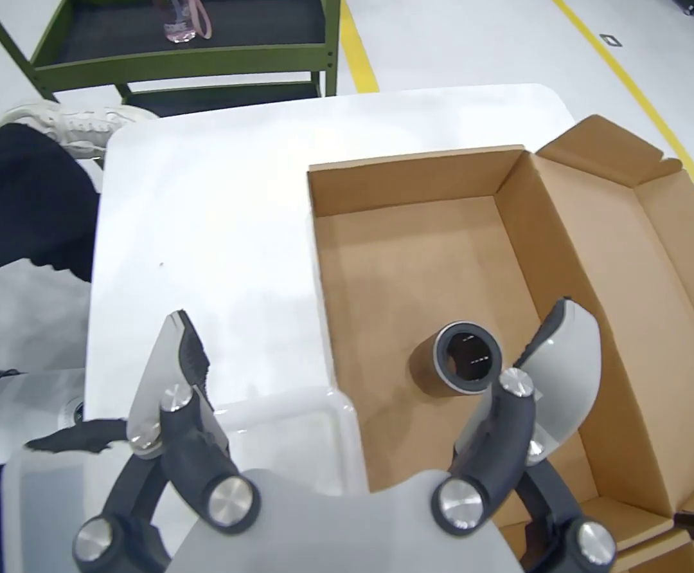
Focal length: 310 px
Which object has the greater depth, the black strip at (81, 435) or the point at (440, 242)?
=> Of the black strip at (81, 435) and the point at (440, 242), the more distant from the viewpoint is the point at (440, 242).
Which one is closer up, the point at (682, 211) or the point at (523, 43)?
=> Depth-wise, of the point at (682, 211) and the point at (523, 43), the nearer is the point at (682, 211).
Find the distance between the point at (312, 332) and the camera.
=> Looking through the camera, the point at (312, 332) is about 11.2 inches away.
